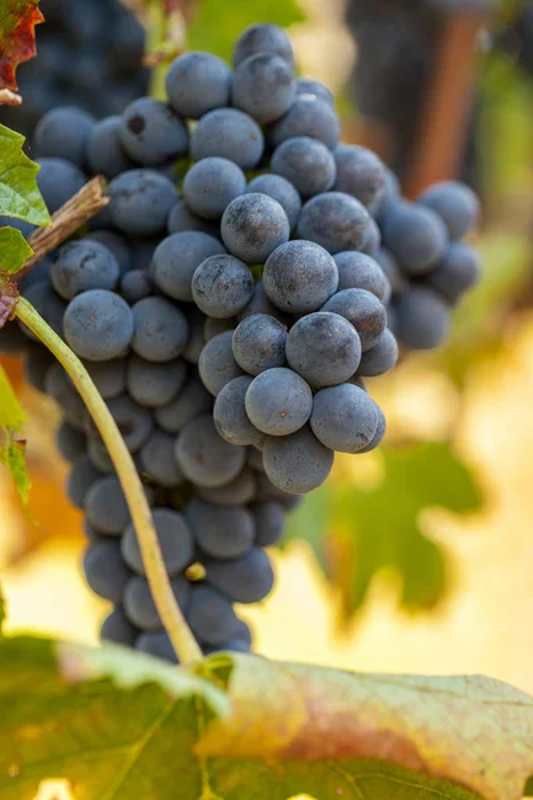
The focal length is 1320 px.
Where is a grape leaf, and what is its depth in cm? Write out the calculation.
Position in the image: (388, 524)
Edge pixels: (325, 571), (465, 467)
Size in the image = √((465 − 325)² + (571 − 467)²) = 174 px
Actual size ≈ 7.1 cm
Depth = focal length × actual size / size in the image = 1320 × 7.1 / 174 = 53.9 cm
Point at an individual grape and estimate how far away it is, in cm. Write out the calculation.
Position in the image: (300, 276)
Edge pixels: (264, 286), (336, 267)
Size in the image = √((336 − 264)² + (286 − 267)²) = 74 px
Actual size ≈ 1.4 cm
Depth = focal length × actual size / size in the image = 1320 × 1.4 / 74 = 25.0 cm
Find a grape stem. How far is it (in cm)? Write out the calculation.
Position in the image: (127, 484)
Edge pixels: (23, 298), (196, 660)
Size in the image = √((196 − 23)² + (660 − 298)²) = 401 px
Actual size ≈ 7.7 cm
Depth = focal length × actual size / size in the image = 1320 × 7.7 / 401 = 25.3 cm
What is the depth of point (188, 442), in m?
0.273
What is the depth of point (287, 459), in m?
0.238
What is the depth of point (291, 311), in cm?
24.3
